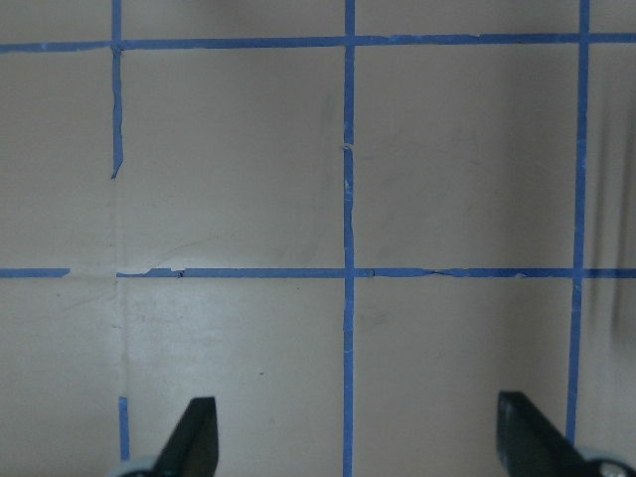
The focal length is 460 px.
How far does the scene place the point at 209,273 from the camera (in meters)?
0.495

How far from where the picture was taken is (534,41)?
467 millimetres

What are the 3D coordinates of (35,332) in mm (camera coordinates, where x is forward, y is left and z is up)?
(505, 312, -103)

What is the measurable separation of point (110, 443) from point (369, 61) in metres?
0.499

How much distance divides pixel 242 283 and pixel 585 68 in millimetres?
417

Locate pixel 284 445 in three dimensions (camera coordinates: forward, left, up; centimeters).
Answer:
(50.5, 3.9, -22.7)

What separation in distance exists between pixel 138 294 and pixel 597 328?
1.606 feet

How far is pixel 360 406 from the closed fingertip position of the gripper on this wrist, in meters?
0.363

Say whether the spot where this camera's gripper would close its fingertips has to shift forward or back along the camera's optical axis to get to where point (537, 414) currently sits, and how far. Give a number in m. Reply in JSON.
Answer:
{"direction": "back", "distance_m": 0.033}

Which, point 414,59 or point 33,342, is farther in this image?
point 33,342

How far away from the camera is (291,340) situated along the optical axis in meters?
0.497

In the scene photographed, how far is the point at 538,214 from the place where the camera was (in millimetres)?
479

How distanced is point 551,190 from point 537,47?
14.6cm

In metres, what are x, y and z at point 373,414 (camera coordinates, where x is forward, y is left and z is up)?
(0.500, -0.057, -0.191)

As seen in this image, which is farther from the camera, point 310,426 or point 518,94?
point 310,426

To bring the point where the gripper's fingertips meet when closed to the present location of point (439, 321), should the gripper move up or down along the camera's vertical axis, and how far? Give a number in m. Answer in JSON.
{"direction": "down", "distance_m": 0.030}

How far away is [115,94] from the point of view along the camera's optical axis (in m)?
0.485

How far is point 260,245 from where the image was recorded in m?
0.491

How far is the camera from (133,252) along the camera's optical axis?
1.627 feet

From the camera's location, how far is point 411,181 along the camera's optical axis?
48.1cm

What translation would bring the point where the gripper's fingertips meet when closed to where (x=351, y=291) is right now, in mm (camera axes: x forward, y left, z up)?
(331, -21, 1)

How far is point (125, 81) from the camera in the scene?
0.484 m

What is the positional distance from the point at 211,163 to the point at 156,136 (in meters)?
0.064

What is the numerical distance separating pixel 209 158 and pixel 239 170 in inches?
1.37
